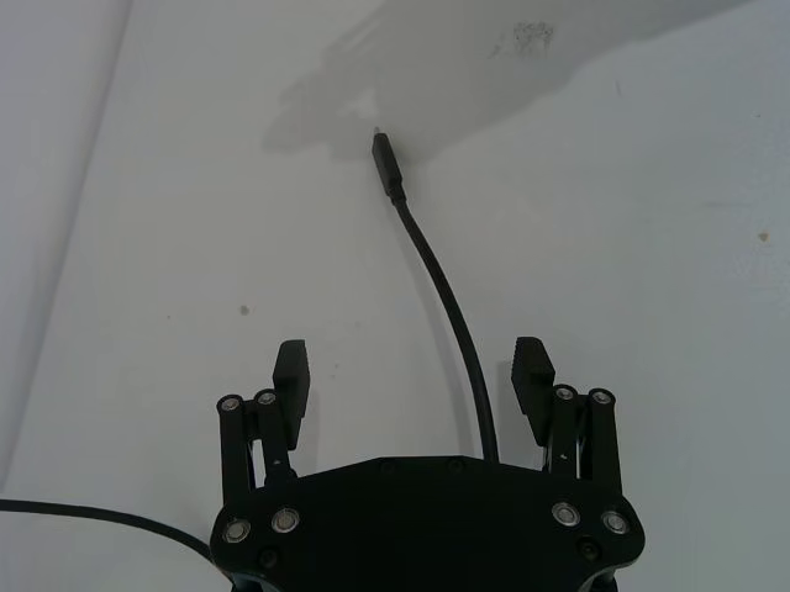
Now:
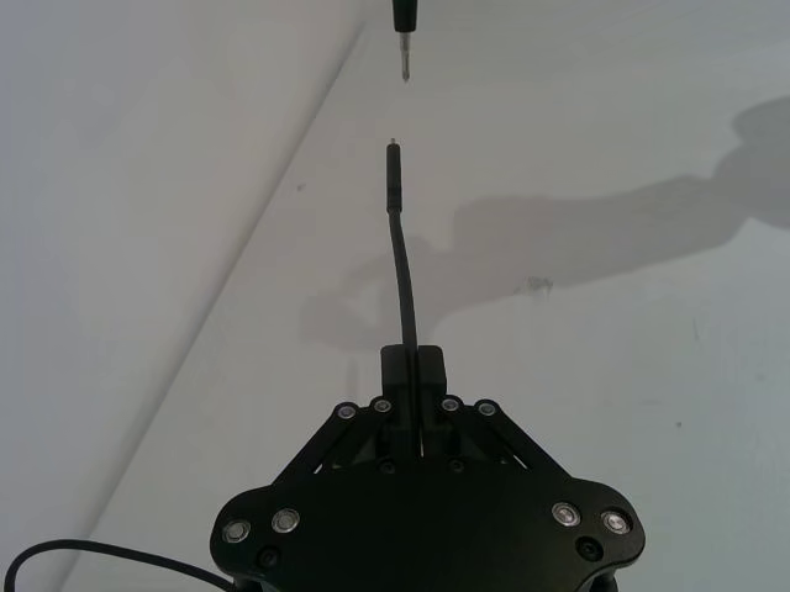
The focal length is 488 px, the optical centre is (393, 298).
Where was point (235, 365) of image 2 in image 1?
[129, 215]
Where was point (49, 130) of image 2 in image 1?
out of view
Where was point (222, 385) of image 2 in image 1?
[118, 243]
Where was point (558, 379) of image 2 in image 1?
[560, 175]
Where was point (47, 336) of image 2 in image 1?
out of view
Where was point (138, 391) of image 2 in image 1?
[23, 264]
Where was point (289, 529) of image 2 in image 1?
on the gripper
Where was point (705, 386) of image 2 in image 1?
out of view
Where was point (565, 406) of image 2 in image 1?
[572, 214]
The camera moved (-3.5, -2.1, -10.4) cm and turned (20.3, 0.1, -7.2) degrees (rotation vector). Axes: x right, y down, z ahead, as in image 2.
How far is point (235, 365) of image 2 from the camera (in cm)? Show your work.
In image 1: (129, 215)
Lens distortion: small
With the camera's turn undone = (129, 215) rotated by (-20.3, -0.1, 7.2) degrees = (132, 357)
Parallax in x = 132 - 235 = -103 px
Pixels from centre = 132 - 393 = -261 px
Depth = (focal length * move right - pixels from centre * move ahead) / parallax = (488 * (-3.5) - (-261) * (-10.4)) / (-103) = (-1708 - 2714.4) / (-103) = -4422.4 / (-103) = 42.9 cm
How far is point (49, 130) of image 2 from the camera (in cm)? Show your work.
In image 1: out of view, so can't triangulate
Estimated depth: about 34.5 cm
